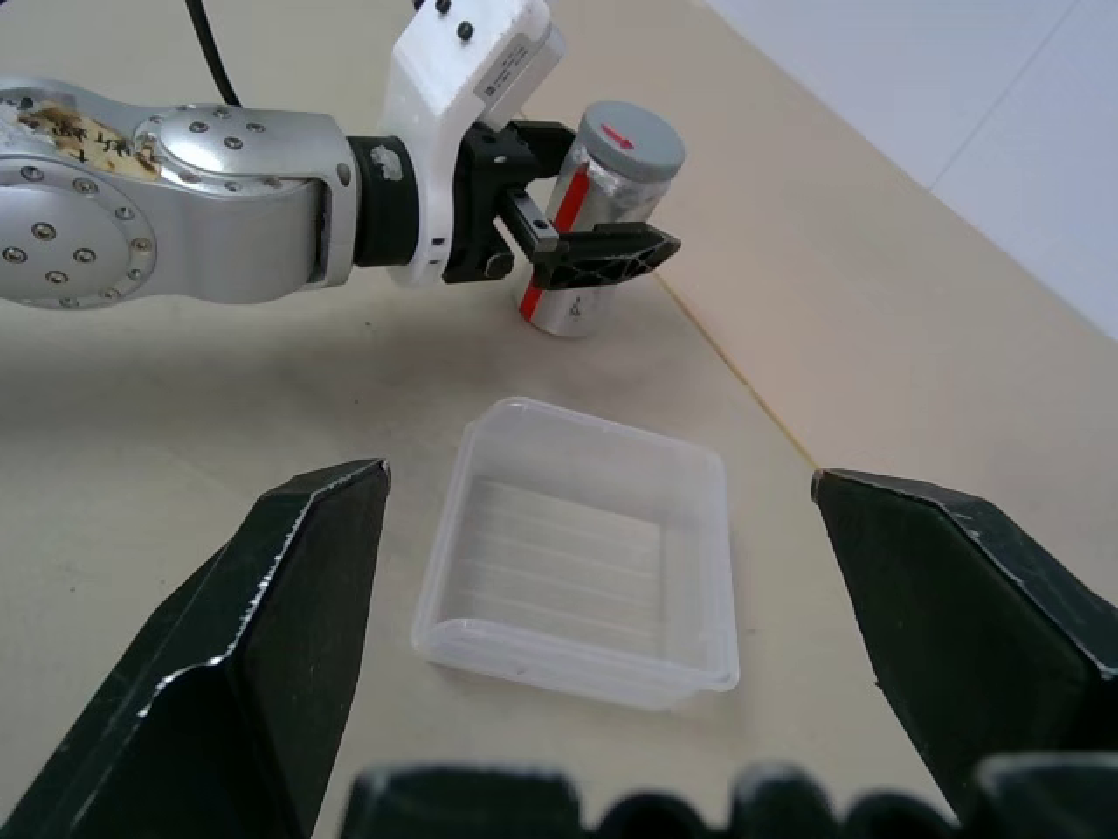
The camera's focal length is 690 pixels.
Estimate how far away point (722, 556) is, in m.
0.28
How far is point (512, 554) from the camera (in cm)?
28.5
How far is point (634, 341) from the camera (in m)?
0.40
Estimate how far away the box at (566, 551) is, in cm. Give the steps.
Actual span ≈ 12.0 cm
Edges: (440, 521), (732, 591)
Span in pixels = sqrt((732 - 440)^2 + (591 - 521)^2) = 300 px
Depth = focal length * actual span / span in pixels = 690 * 12.0 / 300 = 27.6 cm
